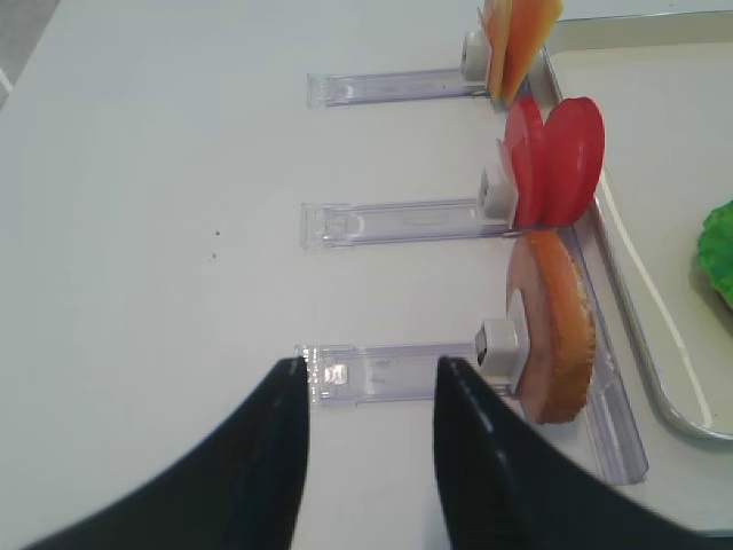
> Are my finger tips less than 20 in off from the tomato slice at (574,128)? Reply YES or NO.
YES
